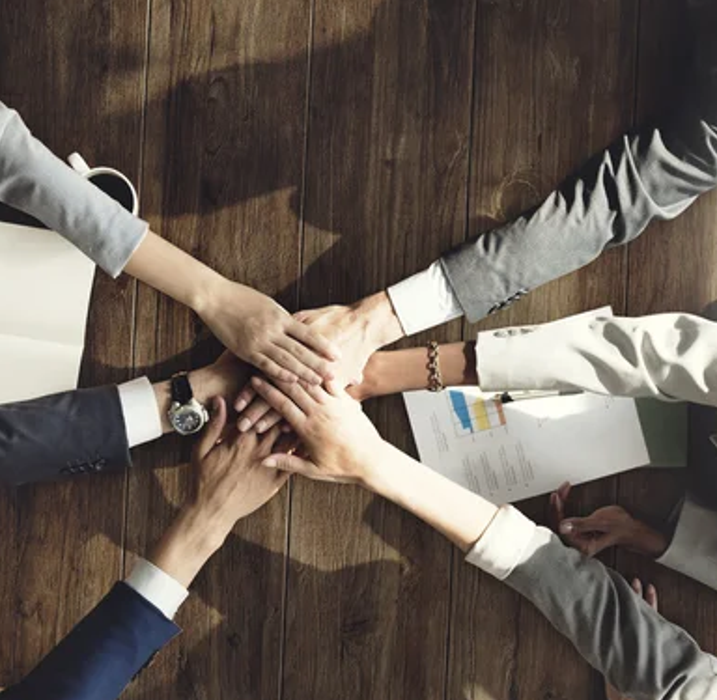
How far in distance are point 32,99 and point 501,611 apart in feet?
4.29

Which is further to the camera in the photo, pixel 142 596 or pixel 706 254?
pixel 706 254

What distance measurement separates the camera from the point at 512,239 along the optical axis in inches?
62.5

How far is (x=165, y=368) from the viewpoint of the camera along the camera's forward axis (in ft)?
5.57

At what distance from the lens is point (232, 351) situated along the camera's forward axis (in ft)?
5.33

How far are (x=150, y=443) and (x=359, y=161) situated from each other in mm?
657

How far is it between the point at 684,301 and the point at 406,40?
697mm

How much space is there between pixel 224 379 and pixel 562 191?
0.69m

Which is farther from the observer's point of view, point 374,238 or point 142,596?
point 374,238

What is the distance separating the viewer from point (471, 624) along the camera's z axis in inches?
65.5

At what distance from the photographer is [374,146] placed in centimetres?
170

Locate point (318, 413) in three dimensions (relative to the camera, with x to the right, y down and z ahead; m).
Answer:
(-0.07, 0.11, 1.54)

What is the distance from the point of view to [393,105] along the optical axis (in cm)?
170

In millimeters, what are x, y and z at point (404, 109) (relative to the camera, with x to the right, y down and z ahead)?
(83, -442, 1703)

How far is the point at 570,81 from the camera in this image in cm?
170

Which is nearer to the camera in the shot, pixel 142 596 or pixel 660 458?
pixel 142 596

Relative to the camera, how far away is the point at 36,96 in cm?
173

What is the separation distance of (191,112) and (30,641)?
41.5 inches

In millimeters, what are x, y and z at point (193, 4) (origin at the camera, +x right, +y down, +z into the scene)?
(-311, -645, 1727)

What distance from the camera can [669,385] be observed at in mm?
1493

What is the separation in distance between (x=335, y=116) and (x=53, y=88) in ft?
1.78
